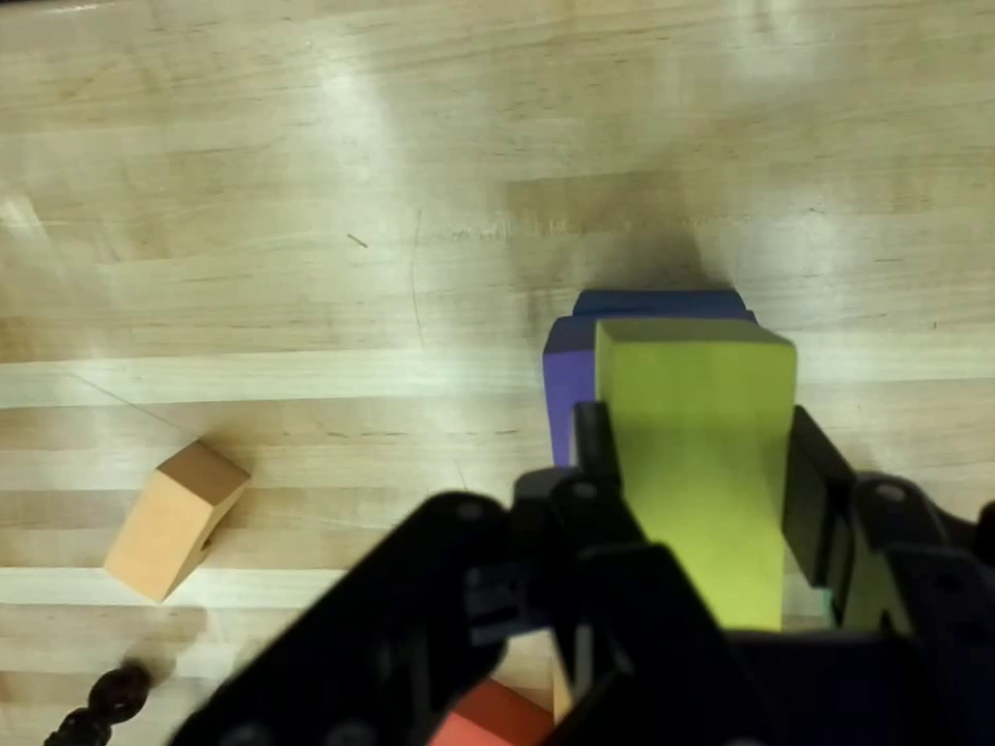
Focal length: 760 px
1. After mirroring the image left-to-right, would the wooden block located at column 194, row 488 sit to the left or right of the yellow-green block located at column 695, row 374?
Right
2. Suppose the frame were flipped horizontally; would the yellow-green block located at column 695, row 374 then be rightward of the wooden block located at column 194, row 488?
No
3. Would the wooden block located at column 194, row 488 need a longer hook than the yellow-green block located at column 695, row 374 to pull it in to the camera?
Yes
4. If a depth cutoff kept only the closer of the yellow-green block located at column 695, row 374 and the wooden block located at column 194, row 488, would the yellow-green block located at column 695, row 374 be cut out?
No
